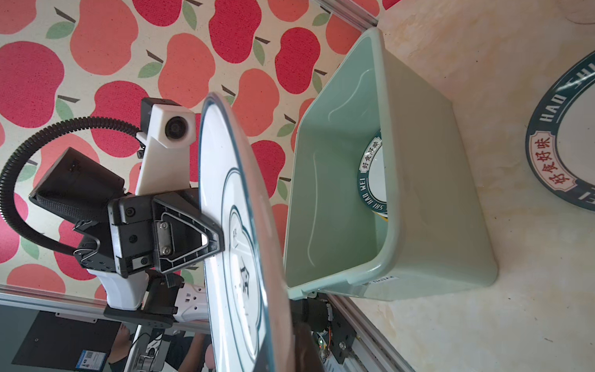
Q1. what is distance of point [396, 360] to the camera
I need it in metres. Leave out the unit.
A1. 0.423

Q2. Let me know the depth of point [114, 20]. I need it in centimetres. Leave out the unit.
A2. 64.1

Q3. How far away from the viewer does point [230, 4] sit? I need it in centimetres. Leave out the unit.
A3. 73.4

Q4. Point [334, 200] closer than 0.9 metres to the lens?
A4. yes

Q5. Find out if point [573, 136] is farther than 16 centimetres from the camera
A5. yes

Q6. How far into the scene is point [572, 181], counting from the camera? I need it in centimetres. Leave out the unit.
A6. 29.4

